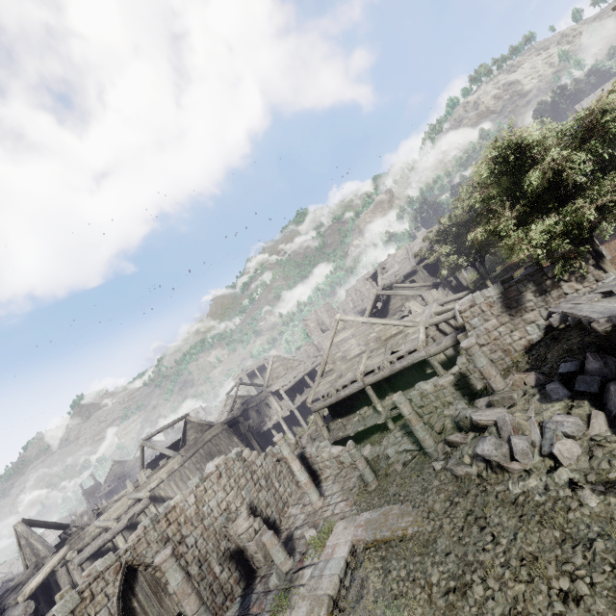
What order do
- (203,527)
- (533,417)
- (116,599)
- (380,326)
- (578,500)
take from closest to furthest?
1. (578,500)
2. (533,417)
3. (116,599)
4. (203,527)
5. (380,326)

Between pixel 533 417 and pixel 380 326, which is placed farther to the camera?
pixel 380 326

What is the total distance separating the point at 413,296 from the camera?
32000 millimetres

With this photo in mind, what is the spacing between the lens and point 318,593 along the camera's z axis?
973cm

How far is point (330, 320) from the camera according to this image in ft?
175

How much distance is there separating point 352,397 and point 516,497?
1358cm

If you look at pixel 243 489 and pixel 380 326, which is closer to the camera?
pixel 243 489

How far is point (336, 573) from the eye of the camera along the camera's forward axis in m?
10.1

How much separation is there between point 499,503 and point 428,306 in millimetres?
15086

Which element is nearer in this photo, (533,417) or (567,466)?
(567,466)

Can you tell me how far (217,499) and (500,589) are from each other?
38.8 ft

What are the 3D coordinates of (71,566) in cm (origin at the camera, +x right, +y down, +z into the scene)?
(-1426, 1560, 1859)

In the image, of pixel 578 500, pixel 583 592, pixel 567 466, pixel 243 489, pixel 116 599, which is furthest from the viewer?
pixel 243 489

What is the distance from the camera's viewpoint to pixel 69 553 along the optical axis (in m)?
17.3

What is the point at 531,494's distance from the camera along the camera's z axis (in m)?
8.00

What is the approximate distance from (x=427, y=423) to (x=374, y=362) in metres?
5.53

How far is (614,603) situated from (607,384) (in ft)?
16.6

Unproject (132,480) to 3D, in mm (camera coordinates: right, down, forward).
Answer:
(-34789, 34217, 61000)

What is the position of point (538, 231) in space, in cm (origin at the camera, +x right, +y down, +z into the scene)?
(758, -252, 1012)

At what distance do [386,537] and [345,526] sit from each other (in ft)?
7.35

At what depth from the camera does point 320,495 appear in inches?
649

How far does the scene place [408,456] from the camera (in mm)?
13750

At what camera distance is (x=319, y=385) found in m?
22.3
